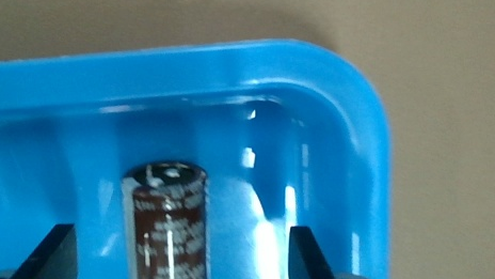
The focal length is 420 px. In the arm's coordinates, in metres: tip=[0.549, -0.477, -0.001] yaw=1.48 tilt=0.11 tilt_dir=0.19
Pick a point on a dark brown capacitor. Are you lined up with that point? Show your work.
Dark brown capacitor: at (170, 236)
Going straight down, the gripper lands at: (182, 253)
Offset right in the picture ~ -0.002 m
Offset up in the picture ~ 0.022 m
Picture right, in the arm's axes = (cos(yaw), sin(yaw)) = (cos(1.48), sin(1.48)) = (0.091, 0.996)
Picture up, in the arm's axes = (-sin(yaw), cos(yaw)) = (-0.996, 0.091)
Move = offset right * picture right + offset up * picture up = -0.002 * (0.091, 0.996) + 0.022 * (-0.996, 0.091) = (-0.022, 0.000) m
Target = tip + move = (0.549, -0.477) + (-0.022, 0.000) = (0.527, -0.477) m
Distance to move = sqrt((-0.022)**2 + 0.000**2) = 0.022 m
Lined up (within 0.02 m)? 0.022 >= 0.02, so no
